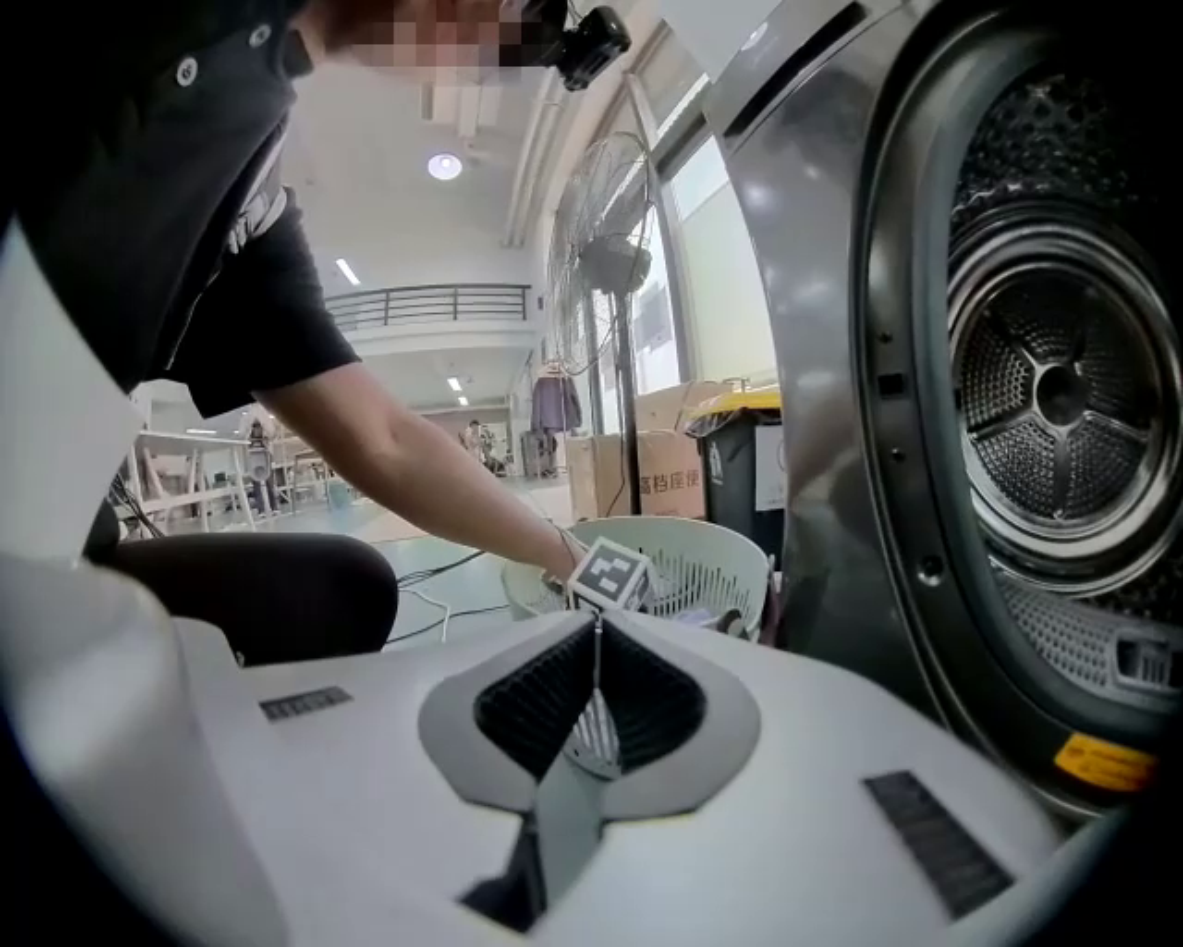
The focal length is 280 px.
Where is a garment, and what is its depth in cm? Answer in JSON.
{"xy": [557, 409], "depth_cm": 334.8}
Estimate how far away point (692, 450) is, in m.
1.17
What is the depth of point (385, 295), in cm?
366.9
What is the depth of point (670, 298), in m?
1.75
